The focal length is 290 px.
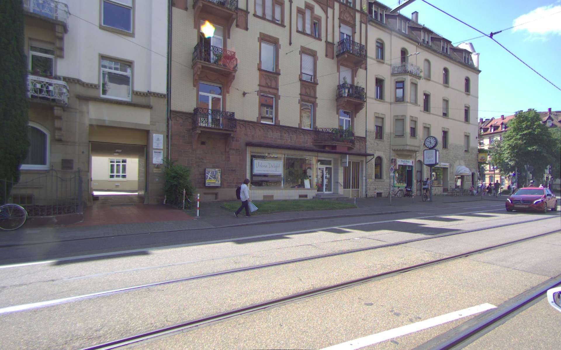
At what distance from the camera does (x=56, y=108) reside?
12.5m

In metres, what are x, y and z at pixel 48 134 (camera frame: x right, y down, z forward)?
(-10.55, -1.83, 12.99)

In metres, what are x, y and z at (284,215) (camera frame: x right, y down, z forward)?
(0.08, 1.53, 11.89)

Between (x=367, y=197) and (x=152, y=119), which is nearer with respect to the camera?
(x=152, y=119)

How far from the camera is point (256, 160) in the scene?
1920 cm

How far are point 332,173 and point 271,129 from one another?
6904 mm

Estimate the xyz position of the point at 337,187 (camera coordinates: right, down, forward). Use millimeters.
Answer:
(4509, 788, 23420)

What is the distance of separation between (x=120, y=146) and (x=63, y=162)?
5.44 metres

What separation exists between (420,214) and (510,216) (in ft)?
12.4

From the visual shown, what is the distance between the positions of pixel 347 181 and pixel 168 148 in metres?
14.6

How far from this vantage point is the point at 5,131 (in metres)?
8.38

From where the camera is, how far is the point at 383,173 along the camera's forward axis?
2663cm

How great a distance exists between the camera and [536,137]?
4621cm

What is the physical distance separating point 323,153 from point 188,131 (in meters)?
10.4

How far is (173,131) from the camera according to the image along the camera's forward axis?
53.5 feet

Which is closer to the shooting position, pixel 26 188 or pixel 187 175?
pixel 26 188

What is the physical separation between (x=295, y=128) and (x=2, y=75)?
51.1 feet

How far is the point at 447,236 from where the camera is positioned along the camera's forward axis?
314 inches

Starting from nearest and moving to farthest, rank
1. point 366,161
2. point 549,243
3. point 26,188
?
point 549,243 → point 26,188 → point 366,161

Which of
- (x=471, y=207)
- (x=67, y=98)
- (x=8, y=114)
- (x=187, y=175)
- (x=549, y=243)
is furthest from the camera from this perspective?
(x=471, y=207)

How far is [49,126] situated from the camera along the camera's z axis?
13004 millimetres

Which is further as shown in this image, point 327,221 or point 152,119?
point 152,119

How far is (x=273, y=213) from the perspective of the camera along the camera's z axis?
12.7 m
